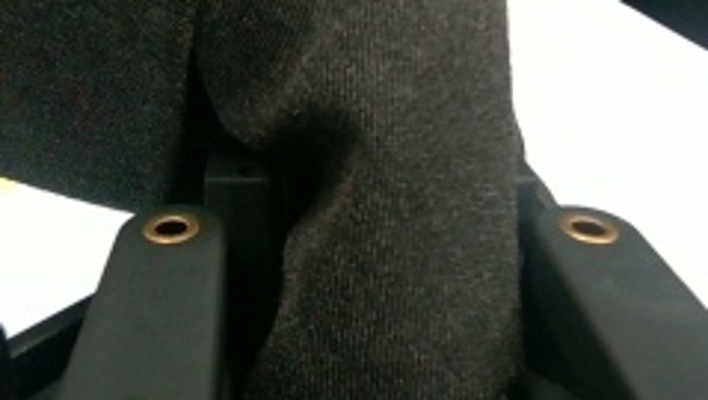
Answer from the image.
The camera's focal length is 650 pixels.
Prompt: what is distance of the surface at (131,256) to the camera
Measure in m. Number only.
Response: 0.07

Prompt: I'd like to know the distance between the surface at (185,294) and the surface at (161,54). Measure in m. Number only.
Response: 0.03

Prompt: Could you tell me how far apart the surface at (131,256) and the surface at (685,99) really are? Measure in m. Number only.
Response: 0.59

Prompt: What is the depth value of the surface at (161,54)? Measure in m. Number only.
Response: 0.07

Prompt: Tell me whether the surface at (685,99) is closer to the camera than the surface at (688,265).
Response: no

Prompt: In this picture, how far from the camera is the surface at (383,7)? Measure in m. Number only.
Response: 0.07

